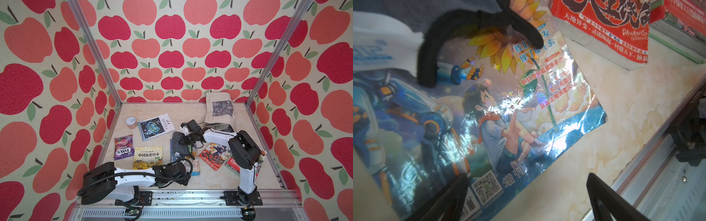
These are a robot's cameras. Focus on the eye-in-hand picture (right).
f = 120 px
- What left-right and up-down translation of the end effector aligns it with the book located at (506, 114), leaving depth alone? Use mm.
- 19 millimeters to the left / 34 millimeters up
- In gripper-forward terms, how far away is the book located at (506, 114) from the tips? Use mm.
- approx. 34 millimeters
